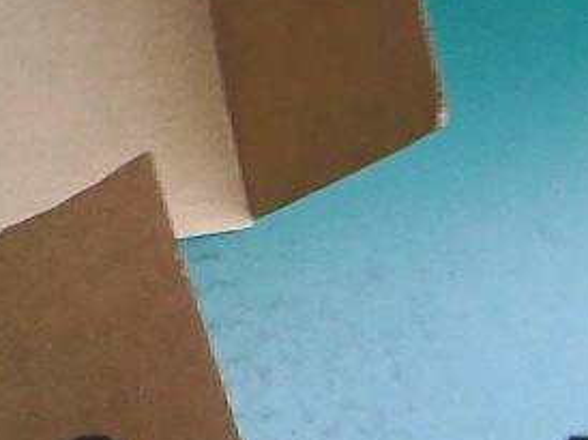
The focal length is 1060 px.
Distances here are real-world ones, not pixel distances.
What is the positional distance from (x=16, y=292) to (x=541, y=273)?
0.213 m

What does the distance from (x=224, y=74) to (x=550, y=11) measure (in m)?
0.159

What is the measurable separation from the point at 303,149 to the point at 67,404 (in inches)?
4.15

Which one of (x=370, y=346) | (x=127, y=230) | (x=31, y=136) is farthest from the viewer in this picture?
(x=370, y=346)

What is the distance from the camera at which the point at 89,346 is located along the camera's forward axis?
0.712ft

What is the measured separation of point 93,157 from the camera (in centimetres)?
29.1

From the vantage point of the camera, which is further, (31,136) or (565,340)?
(565,340)

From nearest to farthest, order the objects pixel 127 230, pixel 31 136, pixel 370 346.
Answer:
pixel 127 230, pixel 31 136, pixel 370 346

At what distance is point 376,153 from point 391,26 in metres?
0.032

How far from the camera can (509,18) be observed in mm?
403

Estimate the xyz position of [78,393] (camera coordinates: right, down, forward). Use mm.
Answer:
(-44, 36, 219)

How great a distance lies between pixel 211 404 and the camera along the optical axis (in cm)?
19.9

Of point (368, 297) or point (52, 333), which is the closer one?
point (52, 333)

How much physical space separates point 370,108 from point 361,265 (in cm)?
8.3

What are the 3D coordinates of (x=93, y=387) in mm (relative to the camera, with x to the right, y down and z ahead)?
(-41, 34, 216)

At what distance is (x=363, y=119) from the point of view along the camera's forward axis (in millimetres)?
269

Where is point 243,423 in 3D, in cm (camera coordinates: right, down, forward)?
(-1.4, 5.8, 30.2)

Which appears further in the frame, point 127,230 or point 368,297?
point 368,297

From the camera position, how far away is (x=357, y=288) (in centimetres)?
33.5

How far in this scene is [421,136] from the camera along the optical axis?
251 millimetres

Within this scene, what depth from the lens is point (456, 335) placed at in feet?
1.159

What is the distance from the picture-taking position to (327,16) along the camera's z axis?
0.279 metres

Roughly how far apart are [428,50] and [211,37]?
0.310 feet
